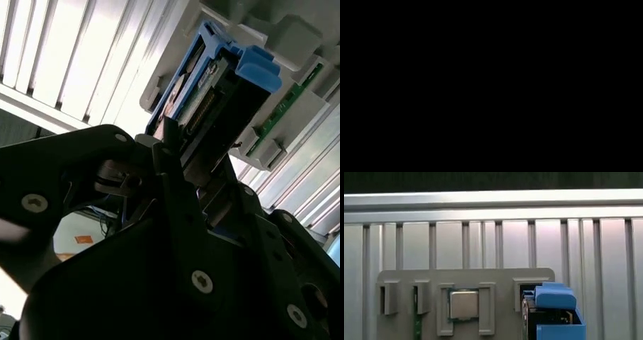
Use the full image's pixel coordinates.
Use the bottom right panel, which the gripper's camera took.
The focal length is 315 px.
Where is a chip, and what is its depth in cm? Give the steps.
Position in the image: (464, 303)
Endpoints: (464, 290), (464, 320)
Apparent span = 320 − 290 = 30 px
Real span ≈ 3.4 cm
Distance = focal length × real span / apparent span = 315 × 3.4 / 30 = 35.7 cm
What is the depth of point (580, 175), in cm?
121.2
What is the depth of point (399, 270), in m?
0.362
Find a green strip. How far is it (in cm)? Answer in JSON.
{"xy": [418, 337], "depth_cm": 34.5}
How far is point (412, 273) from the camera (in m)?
0.362
